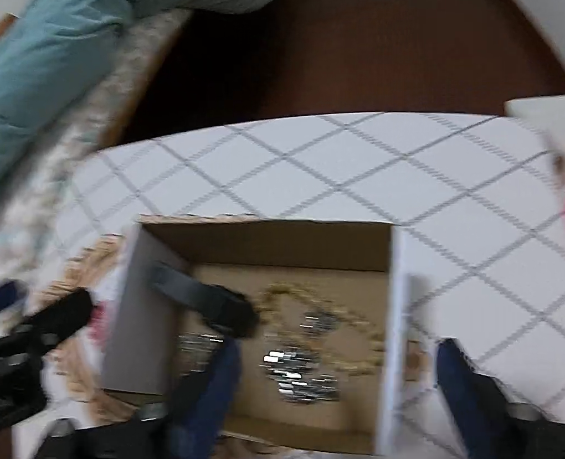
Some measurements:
distance from the spot at pixel [496, 134] to the spot at pixel [186, 126] (mm) = 992
distance from the spot at pixel [259, 264] to the spot at pixel [169, 178] (mm) = 153
distance from the spot at pixel [487, 65] to the spot at pixel [287, 338] (mm) = 1115
distance camera to the spot at pixel [496, 134] (mm) = 260
